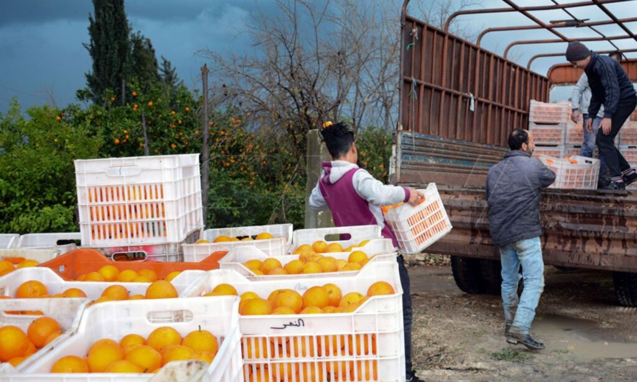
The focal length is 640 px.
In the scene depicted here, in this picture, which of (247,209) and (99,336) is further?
(247,209)

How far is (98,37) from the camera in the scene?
64.5 feet

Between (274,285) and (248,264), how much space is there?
0.73 meters

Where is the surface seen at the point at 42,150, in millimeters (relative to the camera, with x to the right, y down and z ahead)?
(-3567, -519, 8328)

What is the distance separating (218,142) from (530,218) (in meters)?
6.32

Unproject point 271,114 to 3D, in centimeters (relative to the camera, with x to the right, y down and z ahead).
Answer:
(-68, -111, 930)

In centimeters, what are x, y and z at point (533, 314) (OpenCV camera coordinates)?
(186, 107, 557)

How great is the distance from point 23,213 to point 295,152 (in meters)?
3.86

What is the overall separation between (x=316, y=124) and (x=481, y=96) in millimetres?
2490

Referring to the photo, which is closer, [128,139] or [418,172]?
[418,172]

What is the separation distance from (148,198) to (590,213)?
12.4 feet

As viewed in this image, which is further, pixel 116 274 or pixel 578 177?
pixel 578 177

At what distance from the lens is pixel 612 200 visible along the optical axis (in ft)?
18.3

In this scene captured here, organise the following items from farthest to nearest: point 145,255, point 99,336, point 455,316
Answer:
point 455,316 → point 145,255 → point 99,336

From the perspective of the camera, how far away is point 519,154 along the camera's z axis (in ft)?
18.6

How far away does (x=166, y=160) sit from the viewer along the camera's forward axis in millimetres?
4137

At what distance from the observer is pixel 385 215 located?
4387 mm

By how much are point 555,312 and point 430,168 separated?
2.06m

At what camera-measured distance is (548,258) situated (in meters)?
5.87

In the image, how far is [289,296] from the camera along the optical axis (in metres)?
2.62

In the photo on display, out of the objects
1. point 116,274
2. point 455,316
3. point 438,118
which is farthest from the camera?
point 438,118

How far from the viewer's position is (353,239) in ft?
13.5

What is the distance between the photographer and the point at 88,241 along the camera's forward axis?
4199 millimetres
